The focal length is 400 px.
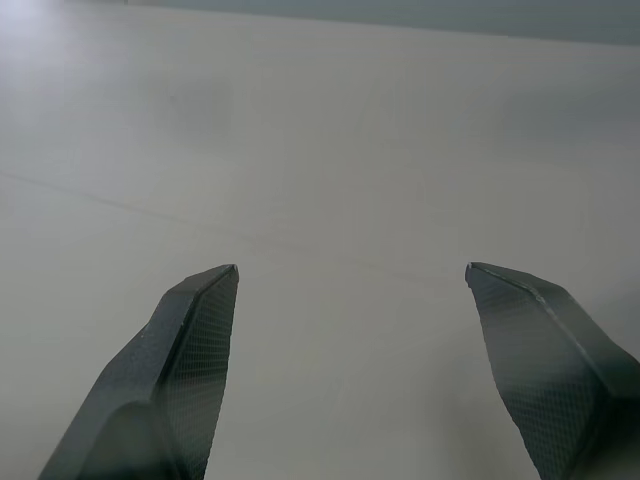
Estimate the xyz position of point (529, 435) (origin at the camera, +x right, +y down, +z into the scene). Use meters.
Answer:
(0.040, 0.036, 0.073)

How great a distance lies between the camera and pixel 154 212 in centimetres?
27.7

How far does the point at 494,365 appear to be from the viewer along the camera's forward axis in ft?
0.280

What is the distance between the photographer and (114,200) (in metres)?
0.289

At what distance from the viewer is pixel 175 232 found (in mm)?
261

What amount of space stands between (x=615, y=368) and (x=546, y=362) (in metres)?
0.011

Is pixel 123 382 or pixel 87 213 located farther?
pixel 87 213

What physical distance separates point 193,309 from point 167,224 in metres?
0.213

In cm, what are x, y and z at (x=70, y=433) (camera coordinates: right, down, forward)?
(-3.4, 2.7, 5.5)

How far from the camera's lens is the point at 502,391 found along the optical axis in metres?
0.081

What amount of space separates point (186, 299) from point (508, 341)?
0.064 meters

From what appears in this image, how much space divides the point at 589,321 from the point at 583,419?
16 millimetres

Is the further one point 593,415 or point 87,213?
point 87,213

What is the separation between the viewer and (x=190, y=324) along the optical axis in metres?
0.069

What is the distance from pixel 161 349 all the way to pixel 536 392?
2.58 inches

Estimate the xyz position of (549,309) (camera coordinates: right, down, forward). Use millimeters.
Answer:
(41, 12, 69)

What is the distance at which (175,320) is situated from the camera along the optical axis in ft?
0.224

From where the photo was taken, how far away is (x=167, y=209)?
0.279 metres

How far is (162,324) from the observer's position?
68mm
